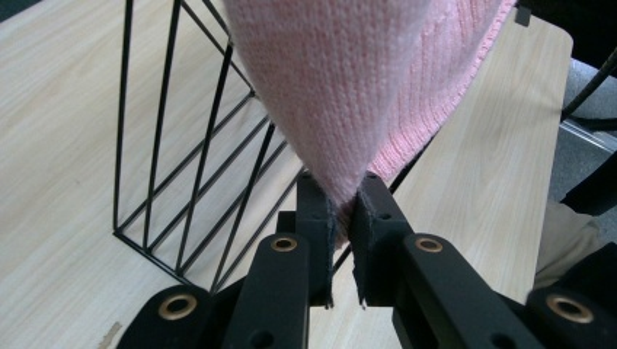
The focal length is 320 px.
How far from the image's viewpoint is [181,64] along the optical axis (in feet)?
1.16

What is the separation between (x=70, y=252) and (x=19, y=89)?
0.617 feet

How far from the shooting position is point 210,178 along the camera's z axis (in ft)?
0.96

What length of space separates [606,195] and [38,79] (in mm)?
817

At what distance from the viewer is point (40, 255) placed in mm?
245

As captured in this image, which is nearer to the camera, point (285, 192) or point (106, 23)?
point (285, 192)

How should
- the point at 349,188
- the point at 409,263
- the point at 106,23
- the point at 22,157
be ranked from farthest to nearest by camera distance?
the point at 106,23, the point at 22,157, the point at 349,188, the point at 409,263

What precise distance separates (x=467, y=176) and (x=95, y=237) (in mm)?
358

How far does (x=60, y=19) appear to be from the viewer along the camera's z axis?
36.1 centimetres

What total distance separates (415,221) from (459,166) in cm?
9.0

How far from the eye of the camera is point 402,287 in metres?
0.07

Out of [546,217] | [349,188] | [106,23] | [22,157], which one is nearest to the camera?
[349,188]

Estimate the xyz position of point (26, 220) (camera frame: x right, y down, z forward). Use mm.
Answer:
(-231, 37, 257)

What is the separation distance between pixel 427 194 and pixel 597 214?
0.48 metres

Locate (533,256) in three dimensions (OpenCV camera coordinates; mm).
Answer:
(218, 79, 303)

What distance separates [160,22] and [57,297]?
31.4cm

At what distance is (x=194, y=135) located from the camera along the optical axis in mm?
316

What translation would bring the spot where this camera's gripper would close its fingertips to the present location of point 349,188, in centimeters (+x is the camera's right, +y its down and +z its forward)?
(0.2, -0.4, -2.4)

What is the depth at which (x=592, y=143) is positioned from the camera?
4.305 ft

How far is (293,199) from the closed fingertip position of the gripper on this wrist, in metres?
0.18

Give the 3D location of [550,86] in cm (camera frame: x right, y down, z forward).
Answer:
(33.0, -12.0, 42.7)

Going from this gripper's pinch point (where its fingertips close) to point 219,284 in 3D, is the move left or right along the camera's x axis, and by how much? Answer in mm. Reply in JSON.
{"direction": "left", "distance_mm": 81}

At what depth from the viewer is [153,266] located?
25.1 centimetres

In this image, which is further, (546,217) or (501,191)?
(546,217)

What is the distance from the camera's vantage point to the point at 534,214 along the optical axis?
326mm

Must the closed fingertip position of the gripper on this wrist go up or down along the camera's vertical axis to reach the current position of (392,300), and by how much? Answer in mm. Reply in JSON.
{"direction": "down", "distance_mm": 25}

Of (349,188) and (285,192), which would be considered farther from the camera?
(285,192)
